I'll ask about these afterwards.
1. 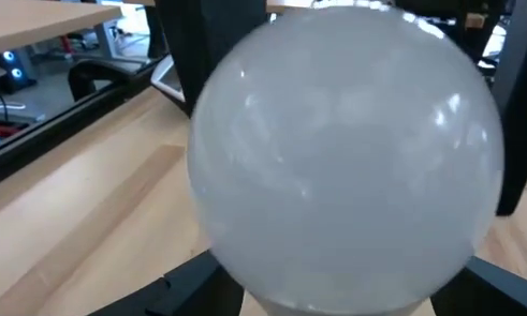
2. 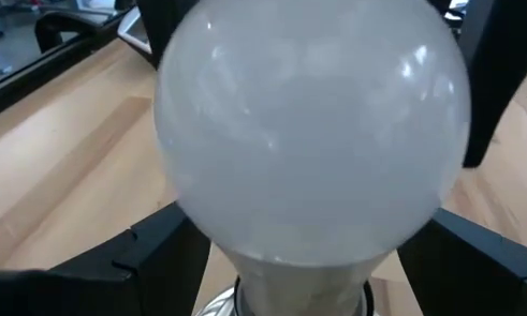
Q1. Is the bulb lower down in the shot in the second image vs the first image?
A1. No

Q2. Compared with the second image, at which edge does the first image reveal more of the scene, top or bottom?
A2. Top

